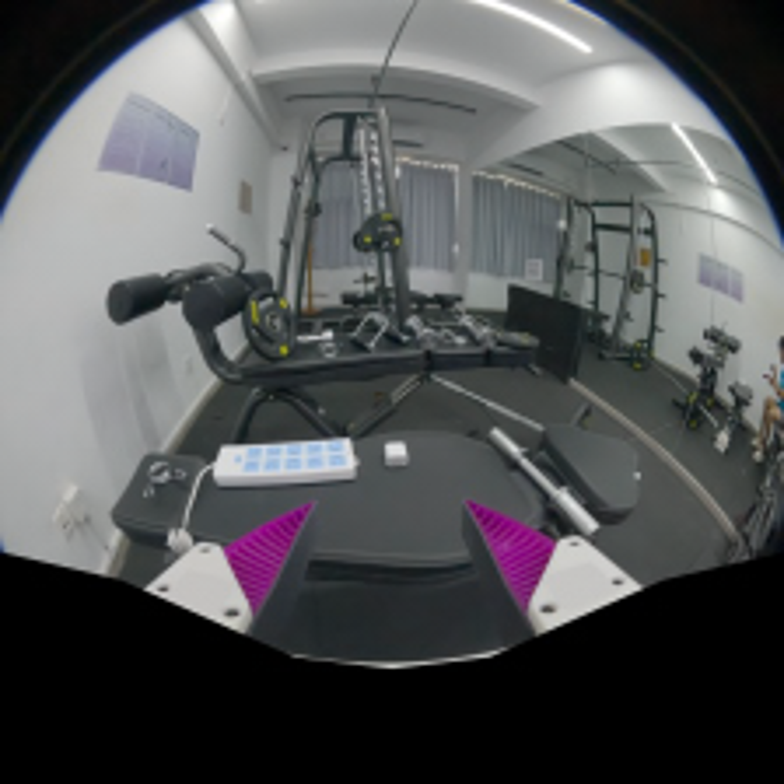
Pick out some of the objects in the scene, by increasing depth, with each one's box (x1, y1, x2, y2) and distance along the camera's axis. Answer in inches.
white power strip: [214, 438, 357, 486]; 23.5 in
small white box: [385, 441, 410, 466]; 24.3 in
black weight plate: [245, 290, 294, 360]; 38.2 in
black flat panel: [504, 284, 588, 382]; 95.2 in
wall poster: [525, 259, 542, 284]; 108.0 in
gray curtain: [312, 161, 458, 270]; 161.4 in
gray curtain: [472, 175, 560, 284]; 176.0 in

